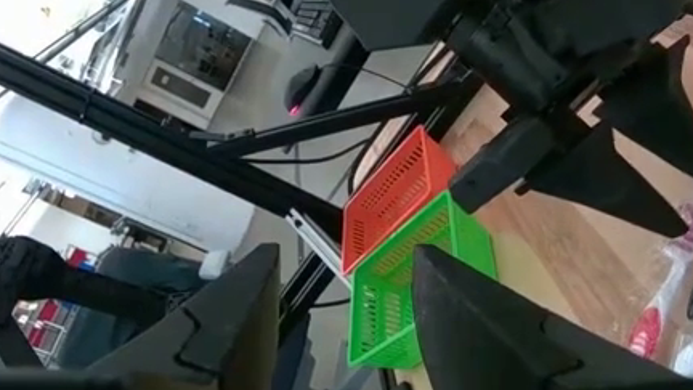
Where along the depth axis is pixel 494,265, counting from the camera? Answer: Around 45.6 cm
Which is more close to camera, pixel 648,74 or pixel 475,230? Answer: Pixel 648,74
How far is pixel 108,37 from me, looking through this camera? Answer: Around 465.2 cm
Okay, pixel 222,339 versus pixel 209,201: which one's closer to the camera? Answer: Pixel 222,339
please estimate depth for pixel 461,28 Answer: Around 25.0 cm
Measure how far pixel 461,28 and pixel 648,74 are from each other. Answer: Around 11.0 cm
